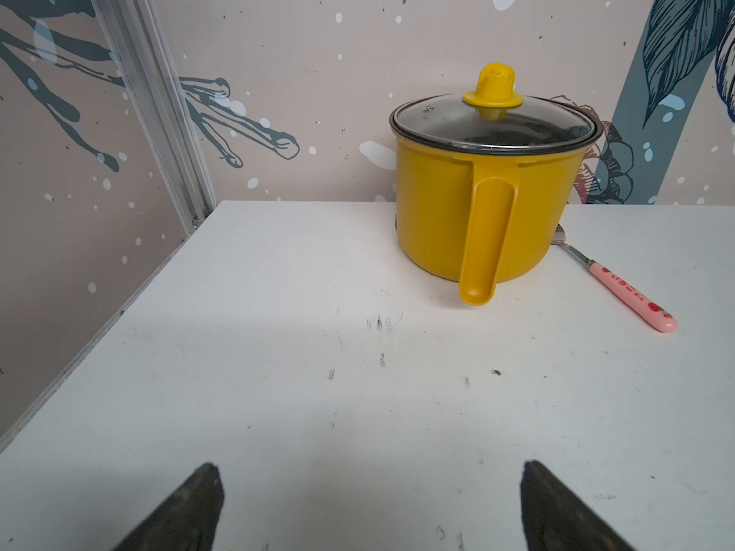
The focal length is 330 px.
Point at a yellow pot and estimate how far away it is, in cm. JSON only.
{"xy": [489, 150], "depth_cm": 22.8}
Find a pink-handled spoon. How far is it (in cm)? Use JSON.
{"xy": [643, 306], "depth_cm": 27.4}
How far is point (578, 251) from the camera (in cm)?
33.9
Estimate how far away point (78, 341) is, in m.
0.329
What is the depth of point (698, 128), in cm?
39.9
